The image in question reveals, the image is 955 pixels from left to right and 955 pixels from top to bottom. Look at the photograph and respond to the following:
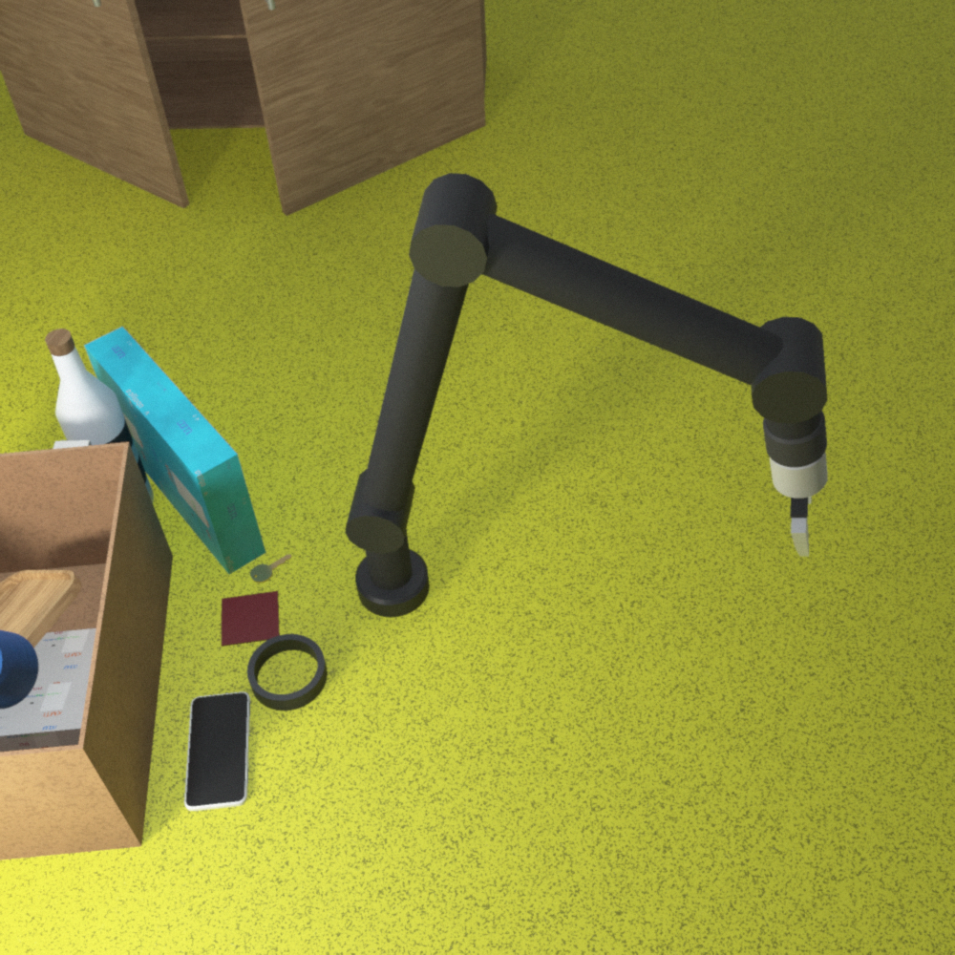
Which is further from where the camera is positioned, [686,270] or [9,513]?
[686,270]

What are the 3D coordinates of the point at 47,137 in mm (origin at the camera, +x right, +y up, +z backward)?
(-788, 623, -2194)

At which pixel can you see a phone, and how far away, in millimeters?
(218, 752), 1369 millimeters

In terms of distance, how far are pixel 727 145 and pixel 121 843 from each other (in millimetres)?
1527

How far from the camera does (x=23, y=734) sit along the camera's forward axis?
1.279m

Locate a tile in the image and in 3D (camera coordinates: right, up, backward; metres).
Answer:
(249, 618), at (-0.284, -0.176, -1.496)

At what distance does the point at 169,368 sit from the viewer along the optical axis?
71.13 inches

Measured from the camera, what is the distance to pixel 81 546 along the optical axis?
1.533m

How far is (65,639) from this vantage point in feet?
4.636

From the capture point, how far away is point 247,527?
59.54 inches

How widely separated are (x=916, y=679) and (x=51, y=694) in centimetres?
98.8

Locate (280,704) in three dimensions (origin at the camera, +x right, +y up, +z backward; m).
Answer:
(-0.230, -0.265, -1.398)

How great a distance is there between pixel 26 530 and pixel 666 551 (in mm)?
809

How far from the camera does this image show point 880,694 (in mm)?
1389

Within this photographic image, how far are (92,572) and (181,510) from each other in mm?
138

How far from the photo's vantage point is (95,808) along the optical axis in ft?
4.044

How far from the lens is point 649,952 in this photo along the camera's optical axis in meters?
1.208

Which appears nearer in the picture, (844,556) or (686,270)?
(844,556)

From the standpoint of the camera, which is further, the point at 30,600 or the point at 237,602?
the point at 237,602
